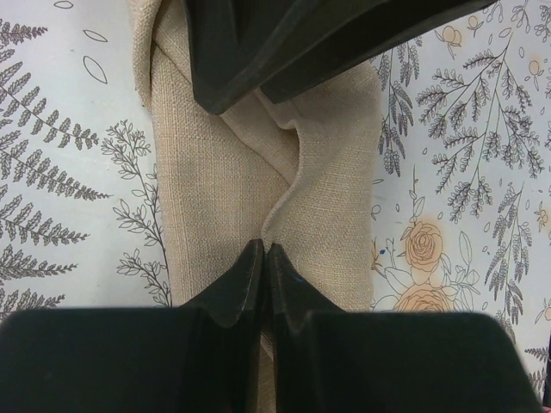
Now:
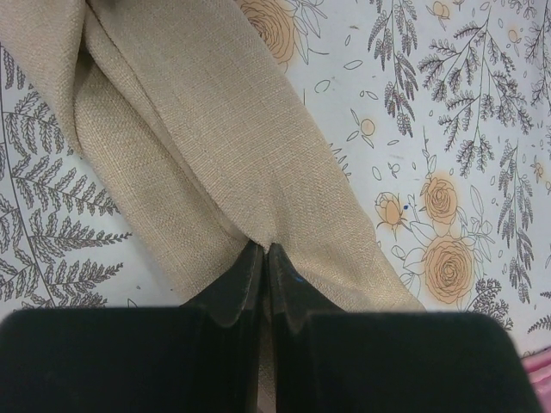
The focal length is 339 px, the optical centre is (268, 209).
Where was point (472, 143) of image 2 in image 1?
[468, 185]
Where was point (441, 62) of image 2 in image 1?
[444, 94]
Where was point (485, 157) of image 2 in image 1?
[482, 201]
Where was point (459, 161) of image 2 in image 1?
[450, 204]
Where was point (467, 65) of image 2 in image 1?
[474, 99]
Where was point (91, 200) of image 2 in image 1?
[36, 230]
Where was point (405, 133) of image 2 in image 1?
[392, 172]
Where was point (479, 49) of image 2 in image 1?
[491, 81]
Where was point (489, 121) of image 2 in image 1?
[492, 162]
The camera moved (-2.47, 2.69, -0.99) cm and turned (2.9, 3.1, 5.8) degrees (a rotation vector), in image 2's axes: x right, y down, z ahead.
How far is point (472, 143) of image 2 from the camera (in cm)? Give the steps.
Same point in image 1: (468, 185)
Lens distortion: small
Corrected for the turn = (468, 185) rotated by (-2.9, -3.1, -5.8) degrees = (441, 184)
Shift in y = 184 - 143 = 41 px
Pixels from centre = 184 - 209 = -25 px
Depth = (focal length · move down - pixels from centre · move ahead) / shift = (339 · 2.69 - (-25) · (-0.99)) / 41 = (911.91 - 24.75) / 41 = 887.16 / 41 = 21.6 cm
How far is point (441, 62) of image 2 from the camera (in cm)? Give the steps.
Same point in image 1: (444, 94)
Lens distortion: small
Corrected for the turn = (444, 94) rotated by (-2.9, -3.1, -5.8) degrees = (408, 100)
Shift in y = 100 - 62 = 38 px
Pixels from centre = 100 - 209 = -109 px
Depth = (focal length · move down - pixels from centre · move ahead) / shift = (339 · 2.69 - (-109) · (-0.99)) / 38 = (911.91 - 107.91) / 38 = 804 / 38 = 21.2 cm
